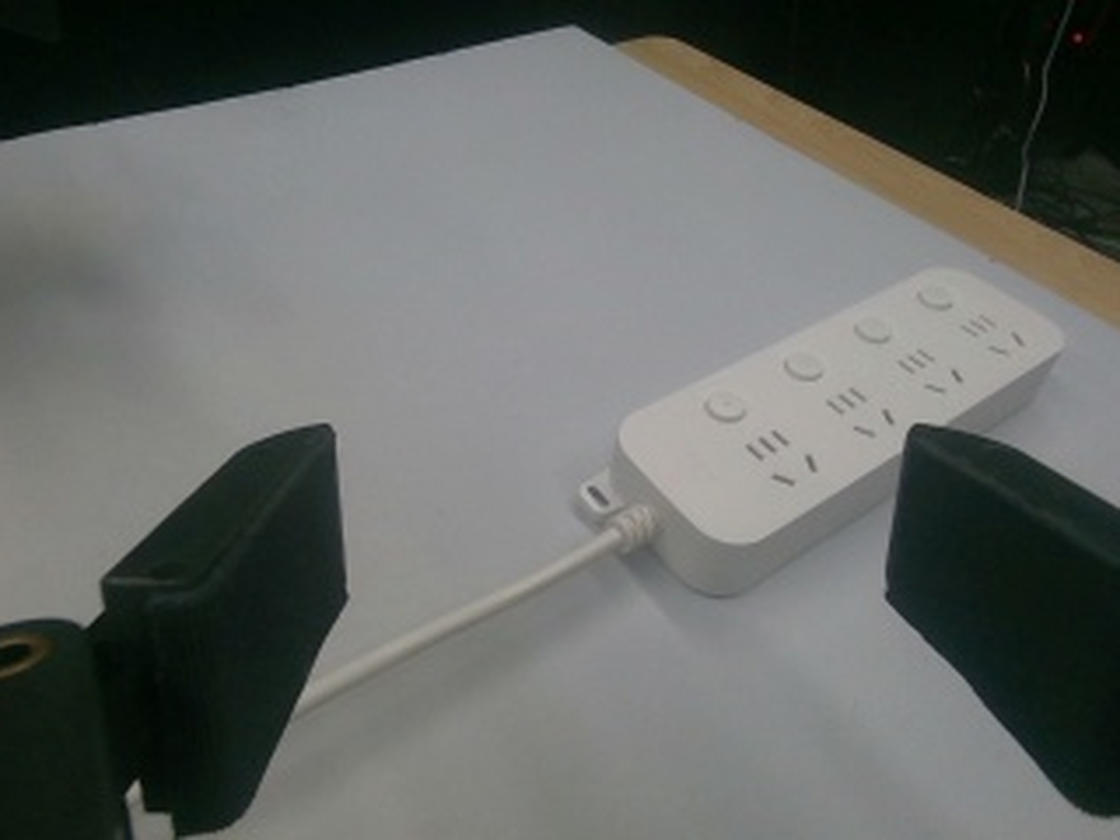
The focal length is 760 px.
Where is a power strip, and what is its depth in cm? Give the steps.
Pixel: (757, 460)
Edge pixels: (774, 348), (877, 503)
Size in pixels = sqrt((877 - 774)^2 + (503 - 348)^2) = 186 px
Real size: about 7.1 cm
Distance from the camera = focal length * real size / size in pixels = 760 * 7.1 / 186 = 29.0 cm
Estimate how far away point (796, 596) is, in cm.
26.5
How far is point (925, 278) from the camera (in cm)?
34.9
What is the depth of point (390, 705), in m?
0.233
